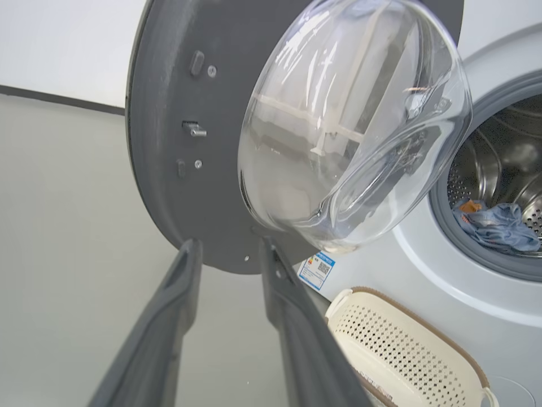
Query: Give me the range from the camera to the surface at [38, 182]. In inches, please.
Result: Estimated at 29.6 inches.
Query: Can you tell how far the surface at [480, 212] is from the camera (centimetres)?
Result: I'd say 57.9 centimetres.
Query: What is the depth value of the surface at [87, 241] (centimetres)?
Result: I'd estimate 65.2 centimetres.
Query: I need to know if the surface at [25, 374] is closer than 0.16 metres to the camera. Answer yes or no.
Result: No
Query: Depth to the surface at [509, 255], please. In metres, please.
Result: Its depth is about 0.547 metres.
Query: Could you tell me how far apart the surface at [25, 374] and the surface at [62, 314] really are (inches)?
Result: 4.5 inches
